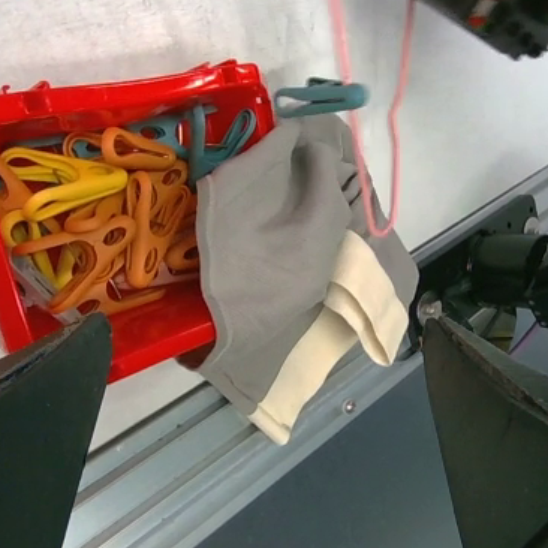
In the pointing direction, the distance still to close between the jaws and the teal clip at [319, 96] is 0.204 meters.
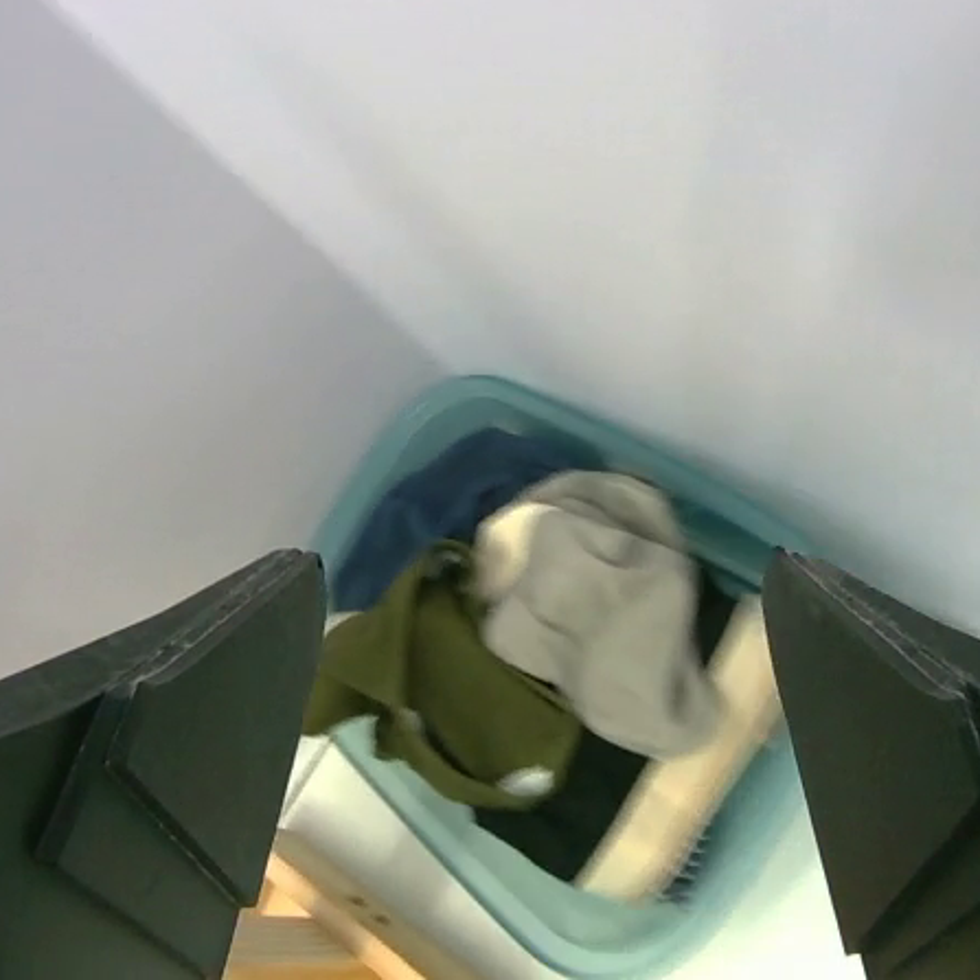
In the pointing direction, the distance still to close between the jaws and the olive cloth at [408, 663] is 0.131 meters.
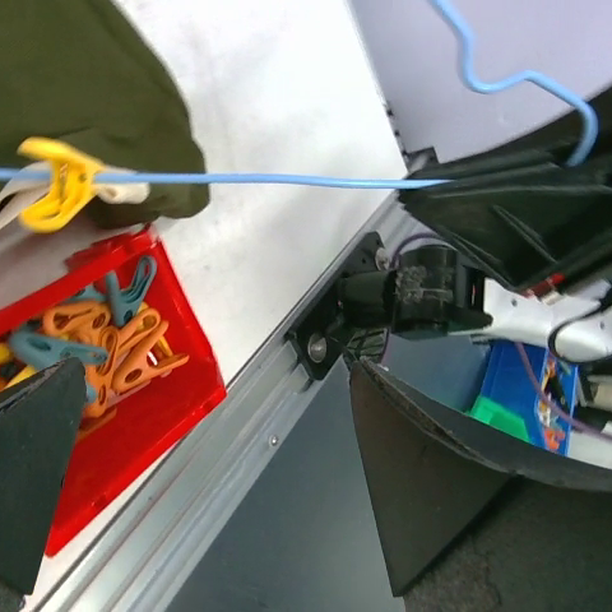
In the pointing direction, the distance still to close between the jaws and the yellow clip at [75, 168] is 0.094 meters.
